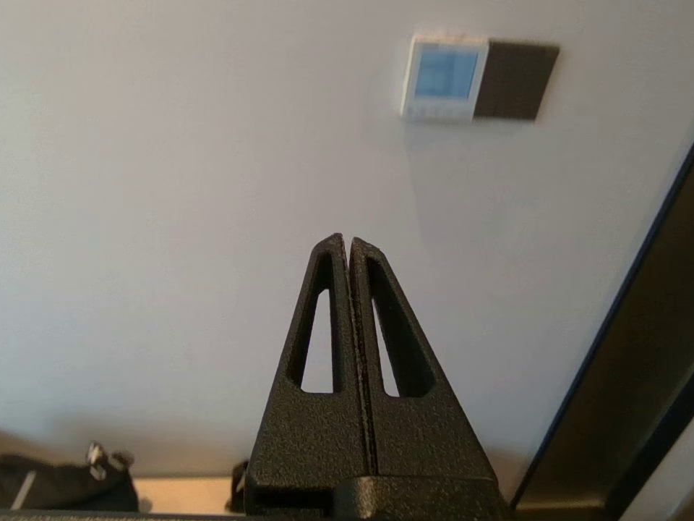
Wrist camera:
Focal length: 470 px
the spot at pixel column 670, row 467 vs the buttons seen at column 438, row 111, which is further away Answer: The spot at pixel column 670, row 467
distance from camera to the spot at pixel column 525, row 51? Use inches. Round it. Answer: 21 inches
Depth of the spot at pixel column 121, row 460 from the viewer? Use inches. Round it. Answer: 28 inches
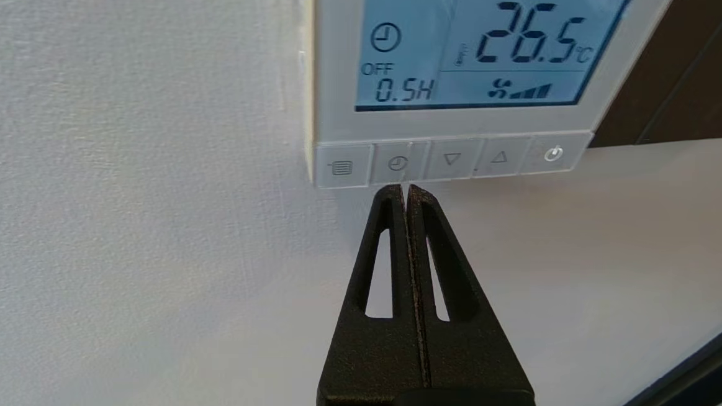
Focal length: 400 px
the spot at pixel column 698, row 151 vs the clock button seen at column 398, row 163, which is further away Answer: The spot at pixel column 698, row 151
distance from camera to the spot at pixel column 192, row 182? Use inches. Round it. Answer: 5 inches
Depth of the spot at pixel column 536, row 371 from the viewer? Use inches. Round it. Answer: 12 inches
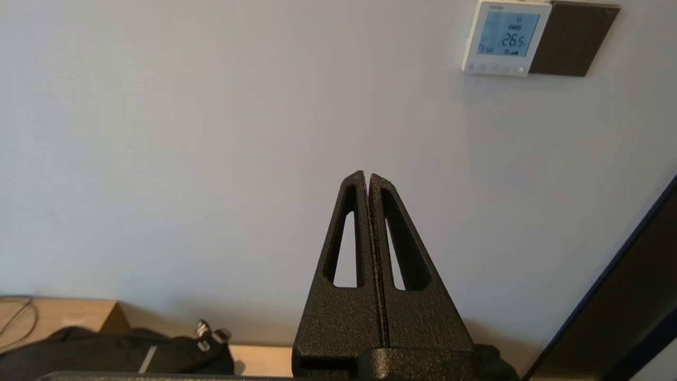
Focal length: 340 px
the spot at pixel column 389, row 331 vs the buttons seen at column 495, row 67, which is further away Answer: The buttons seen at column 495, row 67
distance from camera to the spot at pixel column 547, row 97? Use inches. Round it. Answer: 19 inches
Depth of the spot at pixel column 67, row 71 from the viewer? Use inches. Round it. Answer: 18 inches
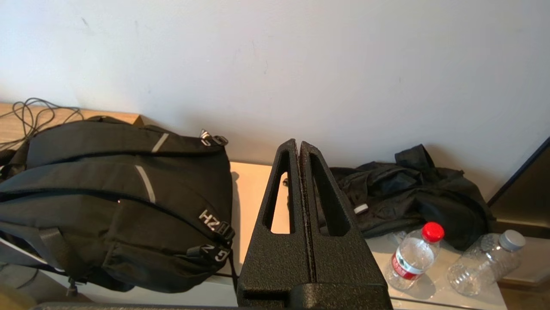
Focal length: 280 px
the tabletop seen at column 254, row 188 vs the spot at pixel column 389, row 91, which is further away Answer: The tabletop seen at column 254, row 188
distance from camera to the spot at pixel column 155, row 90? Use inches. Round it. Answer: 27 inches
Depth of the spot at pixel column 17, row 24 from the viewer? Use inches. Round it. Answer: 24 inches
